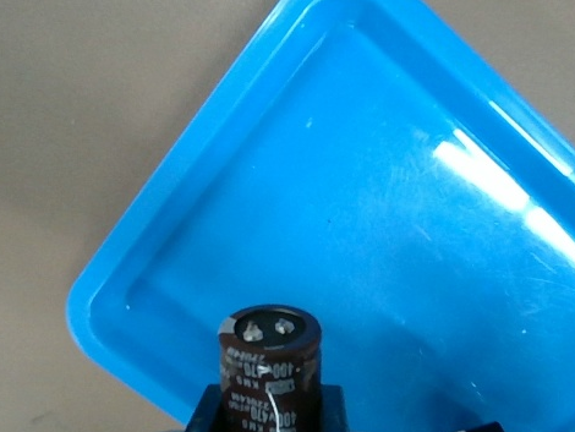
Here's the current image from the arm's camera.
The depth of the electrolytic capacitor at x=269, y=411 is 0.13 meters.
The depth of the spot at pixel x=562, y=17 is 0.25 meters.
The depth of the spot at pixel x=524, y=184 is 0.26 meters.
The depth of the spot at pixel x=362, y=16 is 0.24 meters.
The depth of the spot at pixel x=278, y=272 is 0.29 meters.
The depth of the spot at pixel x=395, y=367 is 0.30 meters.
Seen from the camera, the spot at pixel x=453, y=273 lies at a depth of 0.28 meters.
